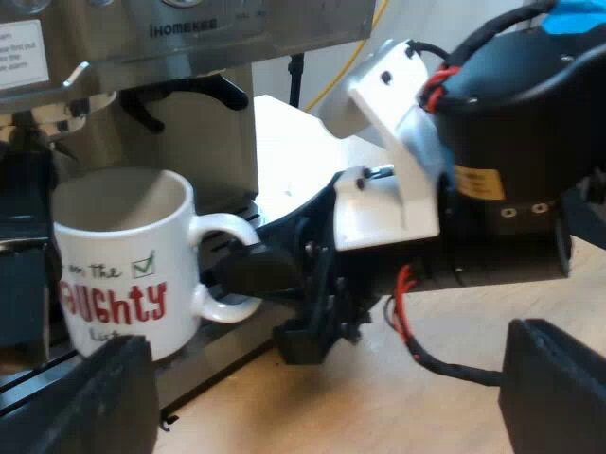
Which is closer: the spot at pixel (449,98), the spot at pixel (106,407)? That's the spot at pixel (106,407).
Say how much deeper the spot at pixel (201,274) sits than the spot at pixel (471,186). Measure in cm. Close to 19 cm.
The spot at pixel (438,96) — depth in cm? Close to 22 cm.
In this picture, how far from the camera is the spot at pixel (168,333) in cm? It's 33 cm away.
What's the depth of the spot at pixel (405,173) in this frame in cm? Around 26 cm.
